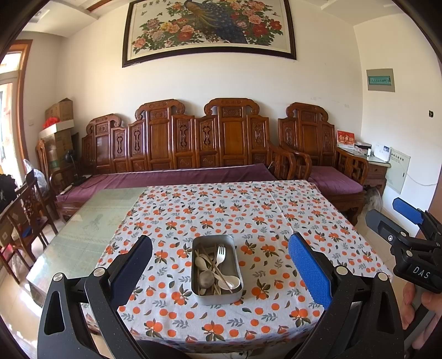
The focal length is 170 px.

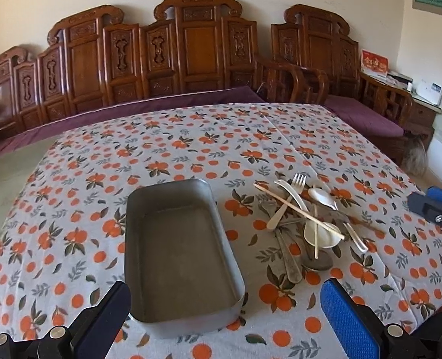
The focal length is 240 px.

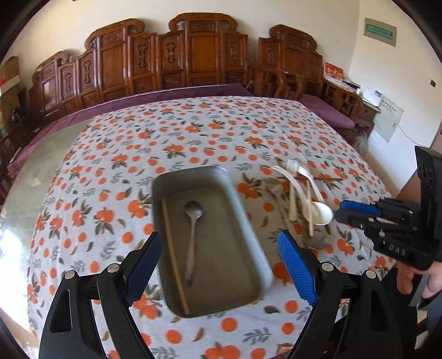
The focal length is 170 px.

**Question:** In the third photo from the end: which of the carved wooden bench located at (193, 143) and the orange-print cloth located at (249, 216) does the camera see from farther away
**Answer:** carved wooden bench

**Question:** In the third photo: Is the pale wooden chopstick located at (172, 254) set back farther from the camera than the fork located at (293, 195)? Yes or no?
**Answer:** no

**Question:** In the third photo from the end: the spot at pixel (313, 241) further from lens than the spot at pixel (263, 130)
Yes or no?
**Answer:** no

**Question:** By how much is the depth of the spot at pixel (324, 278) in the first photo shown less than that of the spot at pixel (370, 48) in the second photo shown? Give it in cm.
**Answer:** 131

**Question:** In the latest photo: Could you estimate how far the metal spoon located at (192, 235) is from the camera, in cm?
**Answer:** 25

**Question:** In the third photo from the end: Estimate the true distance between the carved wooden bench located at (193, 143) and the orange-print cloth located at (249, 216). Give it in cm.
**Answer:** 106

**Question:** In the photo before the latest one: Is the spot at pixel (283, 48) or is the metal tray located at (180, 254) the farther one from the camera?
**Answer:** spot at pixel (283, 48)

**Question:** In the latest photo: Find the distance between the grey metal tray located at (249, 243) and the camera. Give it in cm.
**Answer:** 22

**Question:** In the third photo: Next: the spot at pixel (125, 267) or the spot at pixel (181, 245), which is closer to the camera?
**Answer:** spot at pixel (125, 267)

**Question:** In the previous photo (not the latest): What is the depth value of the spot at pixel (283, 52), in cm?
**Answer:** 133

